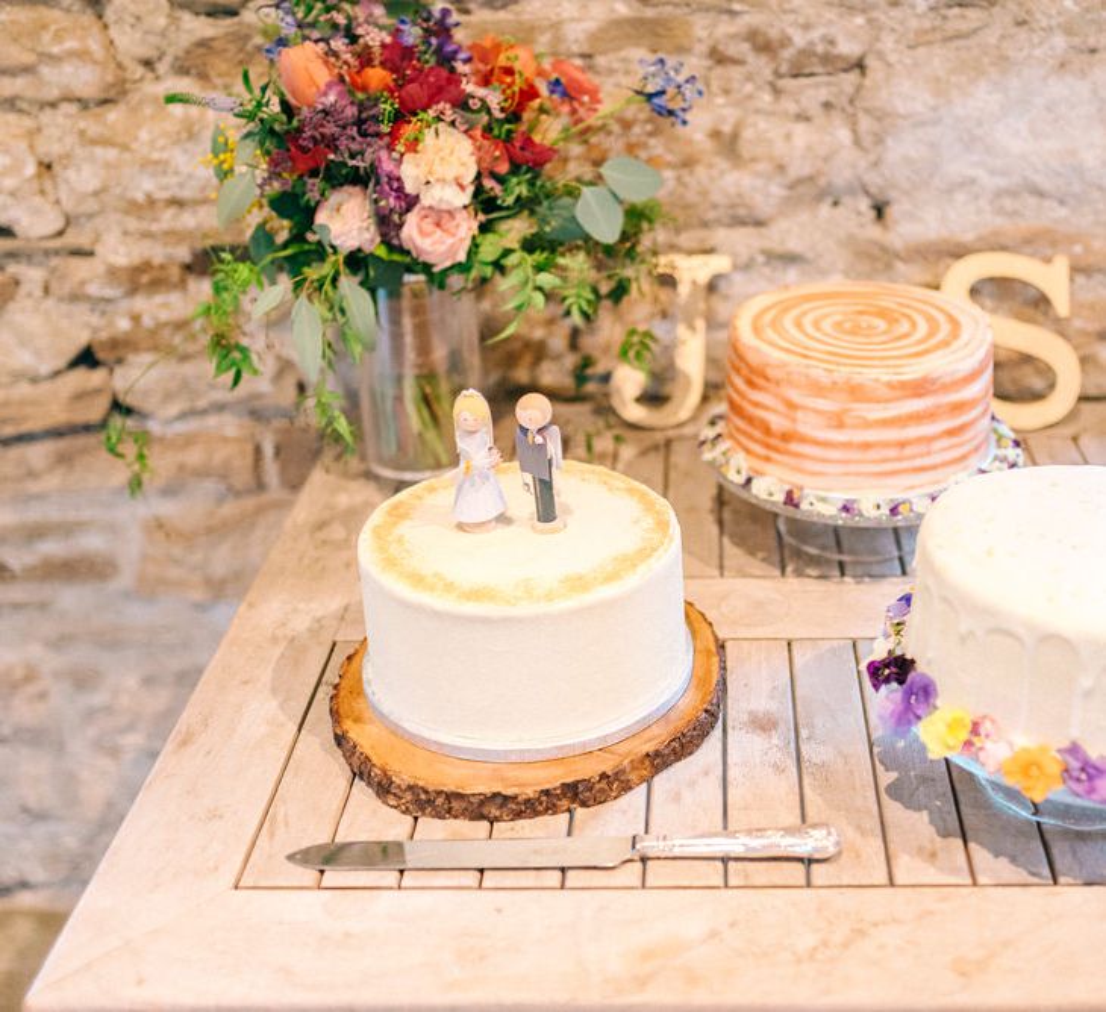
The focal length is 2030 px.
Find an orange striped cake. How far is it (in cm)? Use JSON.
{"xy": [859, 388], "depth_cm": 154.9}
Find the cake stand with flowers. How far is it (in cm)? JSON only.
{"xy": [835, 505], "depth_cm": 156.6}
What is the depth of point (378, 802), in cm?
138.8
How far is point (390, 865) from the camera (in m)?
1.327
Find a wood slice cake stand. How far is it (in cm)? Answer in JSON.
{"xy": [524, 779], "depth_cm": 136.4}
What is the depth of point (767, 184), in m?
1.807
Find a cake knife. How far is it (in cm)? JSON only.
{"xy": [570, 852], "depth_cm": 132.9}
